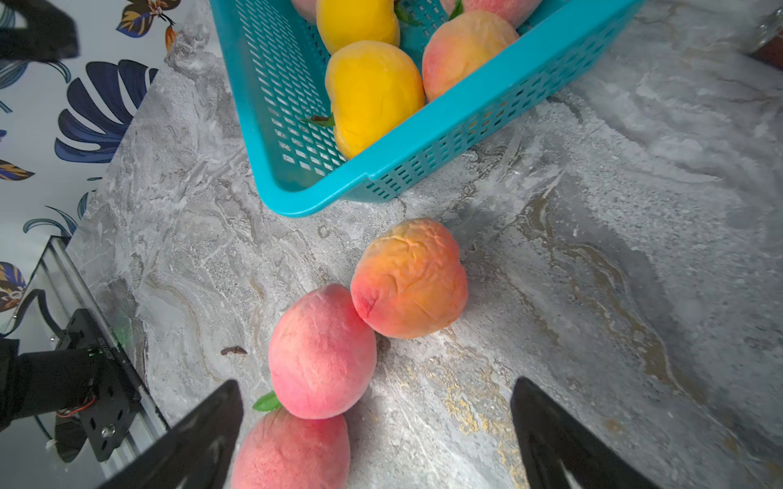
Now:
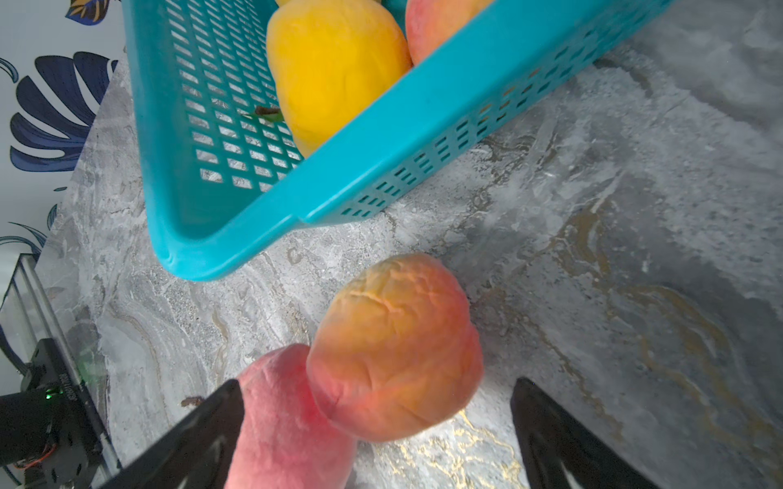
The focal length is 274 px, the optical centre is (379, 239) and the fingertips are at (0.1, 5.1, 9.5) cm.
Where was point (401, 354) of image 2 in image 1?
[417, 270]
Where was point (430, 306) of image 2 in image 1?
[435, 243]
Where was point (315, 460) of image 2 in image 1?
[354, 350]
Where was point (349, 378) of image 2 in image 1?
[383, 286]
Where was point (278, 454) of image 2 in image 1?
[331, 342]
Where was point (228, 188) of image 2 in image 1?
[298, 167]
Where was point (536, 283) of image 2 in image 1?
[505, 246]
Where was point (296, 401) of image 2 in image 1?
[341, 313]
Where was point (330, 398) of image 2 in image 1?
[369, 301]
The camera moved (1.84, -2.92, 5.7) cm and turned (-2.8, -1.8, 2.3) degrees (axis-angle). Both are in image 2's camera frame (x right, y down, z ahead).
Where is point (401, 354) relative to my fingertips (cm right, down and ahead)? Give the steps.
Same point in image 1: (417, 270)
Lens distortion: small
Corrected for the turn = (417, 270) rotated by (2.8, 1.8, -2.3) degrees = (427, 255)
Disparity in y = 255 - 354 = -99 px
Pixels from centre = 255 - 239 = 16 px
Depth = (focal length · move down - pixels from centre · move ahead) / disparity = (274 · (-2.92) - 16 · 5.7) / (-99) = (-800.08 - 91.2) / (-99) = -891.28 / (-99) = 9.0 cm
Right of the camera ≈ 0.7 cm
Down from the camera ≈ 3.5 cm
From the fingertips = (right, down, depth) - fingertips = (0.7, 3.5, 9.0) - (0.1, 5.1, 9.5) = (0.6, -1.6, -0.5) cm
Would closing now pinch that exact spot? maybe
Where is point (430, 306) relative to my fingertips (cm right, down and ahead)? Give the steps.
Same point in image 1: (435, 243)
Lens distortion: small
Corrected for the turn = (435, 243) rotated by (2.8, 1.8, -2.3) degrees = (444, 227)
Disparity in y = 227 - 306 = -79 px
Pixels from centre = 227 - 239 = -12 px
Depth = (focal length · move down - pixels from centre · move ahead) / disparity = (274 · (-2.92) - (-12) · 5.7) / (-79) = (-800.08 - (-68.4)) / (-79) = -731.68 / (-79) = 9.3 cm
Right of the camera ≈ 1.7 cm
Down from the camera ≈ 2.1 cm
From the fingertips = (right, down, depth) - fingertips = (1.7, 2.1, 9.3) - (0.1, 5.1, 9.5) = (1.6, -3.0, -0.2) cm
Would closing now pinch that exact spot? no
